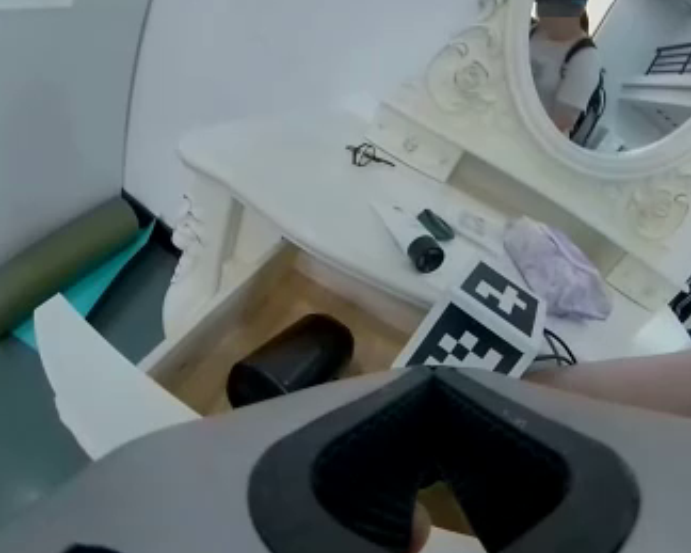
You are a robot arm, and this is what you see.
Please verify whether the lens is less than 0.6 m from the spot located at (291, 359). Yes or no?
yes
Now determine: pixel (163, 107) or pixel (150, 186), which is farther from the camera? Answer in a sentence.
Pixel (150, 186) is deeper.
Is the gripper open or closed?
I can't tell for sure, because the gripper's jaws aren't clearly visible.
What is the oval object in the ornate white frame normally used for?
Looking at your reflection
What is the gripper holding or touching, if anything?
Nothing that can be clearly seen
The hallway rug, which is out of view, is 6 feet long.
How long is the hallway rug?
The hallway rug is 6 feet long.
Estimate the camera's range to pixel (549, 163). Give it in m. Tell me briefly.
Looks like 0.533 m.
